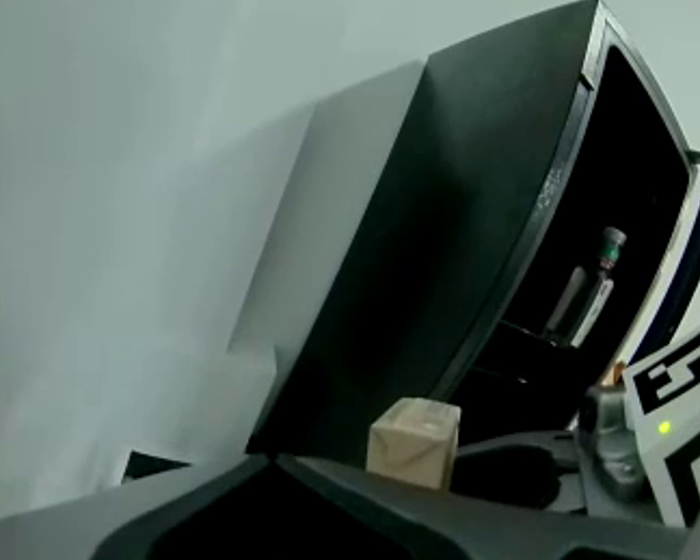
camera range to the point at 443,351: 0.37 meters
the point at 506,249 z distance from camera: 0.33 meters
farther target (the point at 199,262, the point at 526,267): the point at 199,262
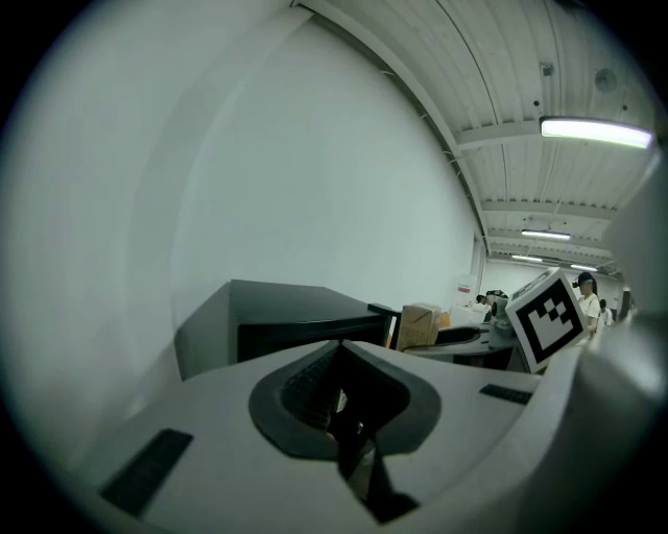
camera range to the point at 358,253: 0.78 meters
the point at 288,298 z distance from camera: 0.38 meters
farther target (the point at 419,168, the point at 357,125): the point at 419,168
